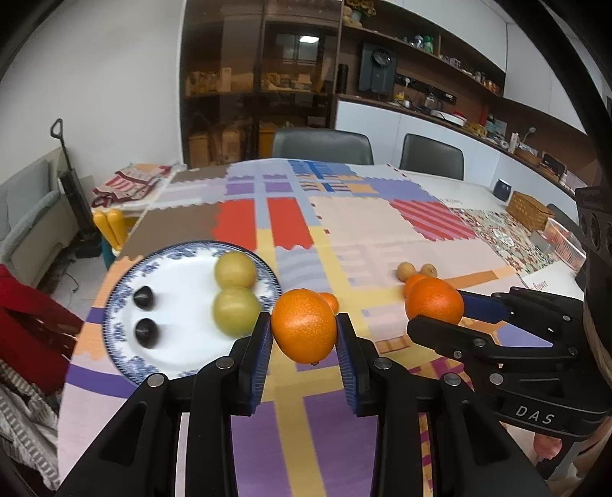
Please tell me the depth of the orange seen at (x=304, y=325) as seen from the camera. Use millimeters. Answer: 107 millimetres.
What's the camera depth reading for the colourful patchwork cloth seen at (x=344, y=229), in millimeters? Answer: 397 millimetres.
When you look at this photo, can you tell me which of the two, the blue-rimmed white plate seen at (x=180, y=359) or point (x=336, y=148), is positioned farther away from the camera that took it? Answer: Point (x=336, y=148).
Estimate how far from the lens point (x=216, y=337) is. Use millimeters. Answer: 215 millimetres.
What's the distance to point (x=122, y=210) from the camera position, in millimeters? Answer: 926 millimetres.
